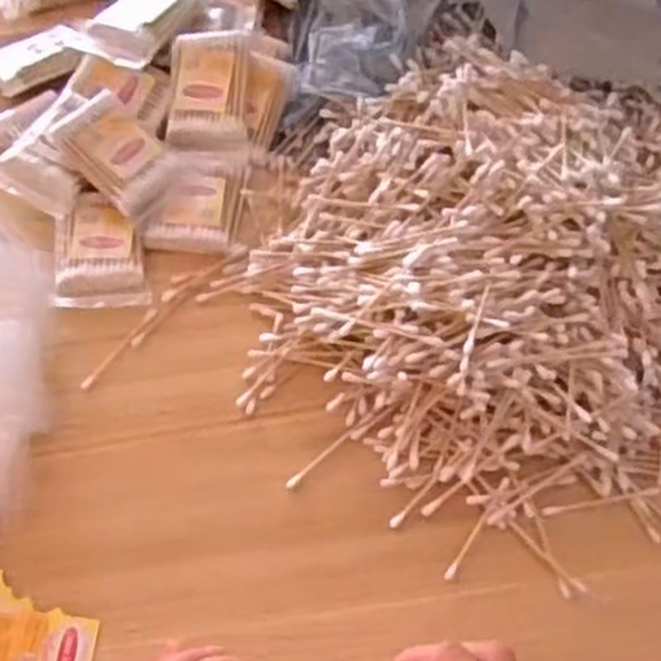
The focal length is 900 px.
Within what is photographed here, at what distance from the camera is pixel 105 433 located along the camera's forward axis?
1.651ft

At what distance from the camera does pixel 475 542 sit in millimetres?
484

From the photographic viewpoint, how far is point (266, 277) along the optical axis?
22.20 inches

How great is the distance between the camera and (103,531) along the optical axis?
19.01 inches

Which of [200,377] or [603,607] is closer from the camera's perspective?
[603,607]

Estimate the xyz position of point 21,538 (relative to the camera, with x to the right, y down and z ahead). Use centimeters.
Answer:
(-16.7, 11.3, 47.1)

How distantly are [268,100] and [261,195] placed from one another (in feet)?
0.207

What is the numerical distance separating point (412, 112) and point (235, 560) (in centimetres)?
29.5

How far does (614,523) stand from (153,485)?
0.845ft

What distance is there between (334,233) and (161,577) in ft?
0.758

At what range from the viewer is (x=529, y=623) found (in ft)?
1.519

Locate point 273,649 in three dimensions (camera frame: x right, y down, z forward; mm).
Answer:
(-30, 168, 458)

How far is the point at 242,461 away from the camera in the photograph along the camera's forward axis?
50.6 cm

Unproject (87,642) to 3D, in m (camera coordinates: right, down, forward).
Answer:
(-0.125, 0.161, 0.444)

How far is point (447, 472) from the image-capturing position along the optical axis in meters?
0.498

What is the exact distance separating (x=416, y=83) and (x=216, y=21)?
0.584ft

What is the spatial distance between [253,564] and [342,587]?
50 millimetres

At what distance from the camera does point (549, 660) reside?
1.489ft

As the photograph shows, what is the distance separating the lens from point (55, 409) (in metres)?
0.499
